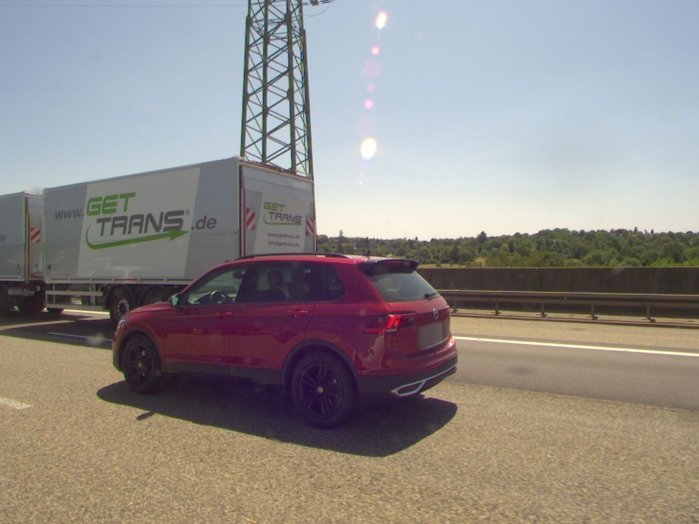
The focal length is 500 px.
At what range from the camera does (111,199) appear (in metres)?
12.2

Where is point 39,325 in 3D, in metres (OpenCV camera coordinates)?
(-8.22, 1.62, 13.21)

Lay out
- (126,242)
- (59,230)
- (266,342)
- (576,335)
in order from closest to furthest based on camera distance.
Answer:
(266,342) < (576,335) < (126,242) < (59,230)

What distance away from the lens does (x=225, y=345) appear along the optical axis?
528 cm

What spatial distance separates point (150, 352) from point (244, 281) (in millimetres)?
1607

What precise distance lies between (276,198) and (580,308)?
968cm

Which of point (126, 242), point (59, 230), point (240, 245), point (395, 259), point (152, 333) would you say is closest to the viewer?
point (395, 259)

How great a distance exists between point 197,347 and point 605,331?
10.2 m

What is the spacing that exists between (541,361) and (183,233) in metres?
7.64

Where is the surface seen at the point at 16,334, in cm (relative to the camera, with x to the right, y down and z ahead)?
(-767, 161, 1146)

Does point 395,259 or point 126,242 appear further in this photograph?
point 126,242

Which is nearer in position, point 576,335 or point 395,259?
point 395,259

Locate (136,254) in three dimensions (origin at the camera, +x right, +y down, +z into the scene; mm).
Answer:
(-5009, -169, 11747)

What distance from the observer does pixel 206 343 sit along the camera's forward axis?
5419 mm

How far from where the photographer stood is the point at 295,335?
4.82 m

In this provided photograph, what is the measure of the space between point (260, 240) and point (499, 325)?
6735 mm

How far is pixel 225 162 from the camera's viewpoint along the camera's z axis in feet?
33.6

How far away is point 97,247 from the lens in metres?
12.5

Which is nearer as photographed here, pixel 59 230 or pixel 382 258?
pixel 382 258

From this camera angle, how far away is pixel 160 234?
11.4 meters

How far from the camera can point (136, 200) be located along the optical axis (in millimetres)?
11758

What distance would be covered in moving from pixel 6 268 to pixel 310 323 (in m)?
14.2

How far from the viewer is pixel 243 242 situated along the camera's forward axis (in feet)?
33.1
